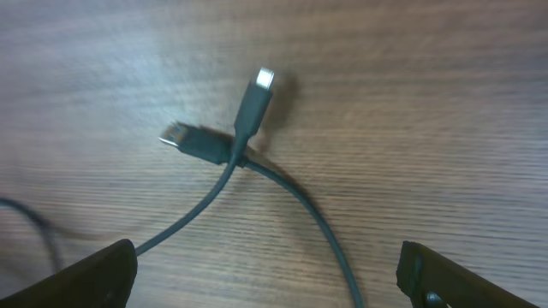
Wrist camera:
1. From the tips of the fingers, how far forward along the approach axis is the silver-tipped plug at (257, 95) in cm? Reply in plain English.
Counting only the direction the gripper points, the silver-tipped plug at (257, 95) is ahead of the jaw tips by 5.6 centimetres.
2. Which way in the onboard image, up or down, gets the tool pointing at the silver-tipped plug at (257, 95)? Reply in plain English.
As shown by the wrist cam, the gripper reaches the silver-tipped plug at (257, 95) in aim by moving up.
